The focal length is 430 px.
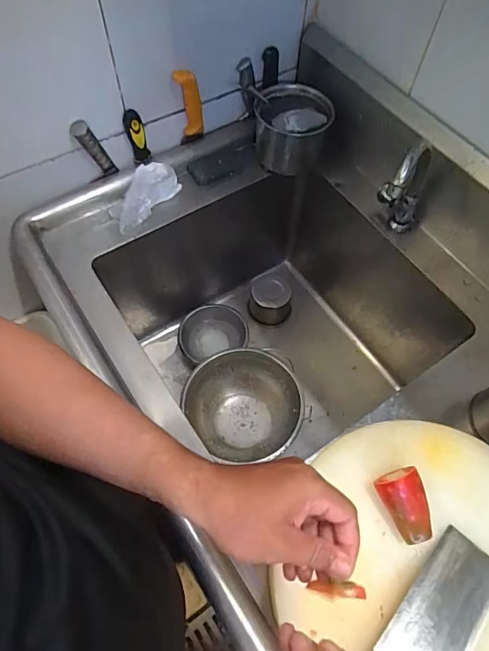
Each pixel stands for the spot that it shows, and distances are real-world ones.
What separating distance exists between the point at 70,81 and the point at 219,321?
56.1cm

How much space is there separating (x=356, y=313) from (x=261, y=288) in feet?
0.80

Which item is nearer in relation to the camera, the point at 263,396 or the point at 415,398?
the point at 415,398

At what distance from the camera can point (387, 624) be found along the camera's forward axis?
1.531 feet

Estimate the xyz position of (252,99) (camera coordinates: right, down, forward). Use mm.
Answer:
(17, -454, 883)

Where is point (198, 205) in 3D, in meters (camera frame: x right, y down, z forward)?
(-0.089, -0.235, 0.864)

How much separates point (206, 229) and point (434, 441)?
0.62 metres

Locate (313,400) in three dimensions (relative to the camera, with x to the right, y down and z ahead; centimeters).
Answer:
(16.5, 17.7, 102.3)

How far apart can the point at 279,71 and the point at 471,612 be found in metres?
0.99

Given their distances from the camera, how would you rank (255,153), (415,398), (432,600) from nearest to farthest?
1. (432,600)
2. (415,398)
3. (255,153)

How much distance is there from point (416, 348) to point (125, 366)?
0.60 m

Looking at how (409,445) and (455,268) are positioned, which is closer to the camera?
(409,445)

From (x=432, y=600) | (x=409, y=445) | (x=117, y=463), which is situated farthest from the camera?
(x=409, y=445)

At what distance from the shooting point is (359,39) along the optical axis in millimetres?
1036

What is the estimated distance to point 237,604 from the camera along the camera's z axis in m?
0.51

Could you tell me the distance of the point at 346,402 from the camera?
103.4 cm

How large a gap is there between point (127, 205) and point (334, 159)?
1.340 feet

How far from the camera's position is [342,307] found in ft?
3.60

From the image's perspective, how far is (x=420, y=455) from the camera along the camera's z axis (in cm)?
54.8

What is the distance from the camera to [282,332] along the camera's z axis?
113.8 cm

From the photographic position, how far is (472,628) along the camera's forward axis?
18.32 inches

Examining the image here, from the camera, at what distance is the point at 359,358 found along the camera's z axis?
1.07 m
